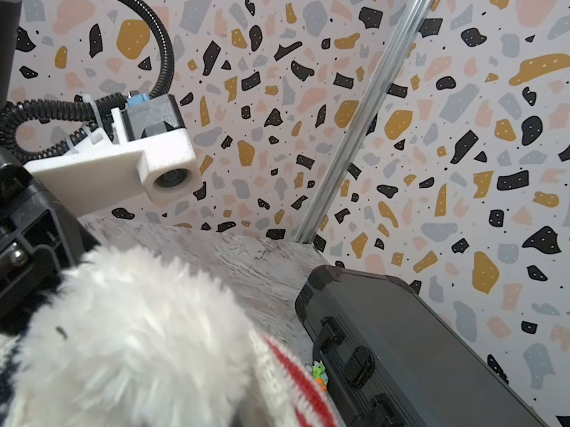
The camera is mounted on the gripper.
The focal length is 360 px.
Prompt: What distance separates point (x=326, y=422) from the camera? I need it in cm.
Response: ~9.1 centimetres

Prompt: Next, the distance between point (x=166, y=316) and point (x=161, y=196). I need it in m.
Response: ~0.126 metres

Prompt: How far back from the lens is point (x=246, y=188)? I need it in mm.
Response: ~855 millimetres

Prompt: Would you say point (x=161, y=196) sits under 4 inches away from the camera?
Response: No

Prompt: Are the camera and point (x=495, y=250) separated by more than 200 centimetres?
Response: No

